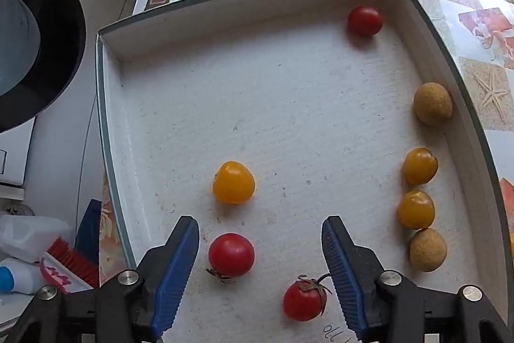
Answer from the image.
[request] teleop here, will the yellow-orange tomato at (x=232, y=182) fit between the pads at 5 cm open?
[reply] yes
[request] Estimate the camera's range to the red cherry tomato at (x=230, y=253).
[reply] 13.1 cm
